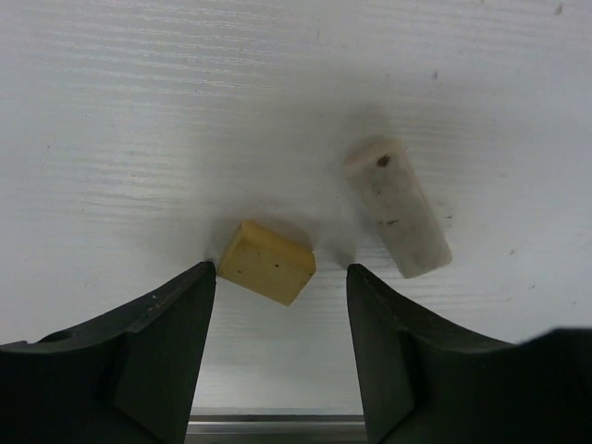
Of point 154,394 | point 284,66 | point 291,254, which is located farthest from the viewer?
point 291,254

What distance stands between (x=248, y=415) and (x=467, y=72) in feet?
0.697

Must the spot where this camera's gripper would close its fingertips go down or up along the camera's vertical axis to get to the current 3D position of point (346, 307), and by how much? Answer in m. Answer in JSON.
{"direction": "down", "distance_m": 0.019}

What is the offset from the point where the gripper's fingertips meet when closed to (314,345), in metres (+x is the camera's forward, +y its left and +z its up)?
(0.022, -0.016, -0.039)

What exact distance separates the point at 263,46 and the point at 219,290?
0.311 feet

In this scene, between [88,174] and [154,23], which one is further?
[88,174]

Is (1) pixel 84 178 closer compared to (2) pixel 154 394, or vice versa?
(2) pixel 154 394

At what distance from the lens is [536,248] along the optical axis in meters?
0.151

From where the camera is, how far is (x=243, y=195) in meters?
0.132

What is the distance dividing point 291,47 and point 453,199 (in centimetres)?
8.1

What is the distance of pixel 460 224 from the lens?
0.468 feet

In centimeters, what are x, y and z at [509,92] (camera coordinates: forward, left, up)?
(11.9, -7.2, 4.5)

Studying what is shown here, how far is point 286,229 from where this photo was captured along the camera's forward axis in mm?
139

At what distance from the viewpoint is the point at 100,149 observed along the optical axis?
121mm

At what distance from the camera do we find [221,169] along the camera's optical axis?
12.7 cm

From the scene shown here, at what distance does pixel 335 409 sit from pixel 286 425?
0.047 meters

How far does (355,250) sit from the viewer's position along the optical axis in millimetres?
146

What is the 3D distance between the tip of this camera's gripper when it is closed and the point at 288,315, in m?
0.026

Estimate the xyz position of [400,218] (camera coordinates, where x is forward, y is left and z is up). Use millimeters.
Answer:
(136, -40, 3)

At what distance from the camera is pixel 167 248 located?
0.141m

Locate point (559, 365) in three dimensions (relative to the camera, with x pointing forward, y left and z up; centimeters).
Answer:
(3.6, -2.7, -1.4)

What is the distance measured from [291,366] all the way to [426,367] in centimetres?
12.7

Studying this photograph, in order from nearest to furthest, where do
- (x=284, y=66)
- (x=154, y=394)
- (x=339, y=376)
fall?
(x=154, y=394), (x=284, y=66), (x=339, y=376)

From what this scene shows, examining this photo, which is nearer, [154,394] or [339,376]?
[154,394]

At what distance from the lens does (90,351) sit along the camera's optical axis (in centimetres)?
5.9

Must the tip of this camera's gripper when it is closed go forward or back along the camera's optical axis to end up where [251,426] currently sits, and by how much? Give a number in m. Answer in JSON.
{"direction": "forward", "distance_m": 0.072}
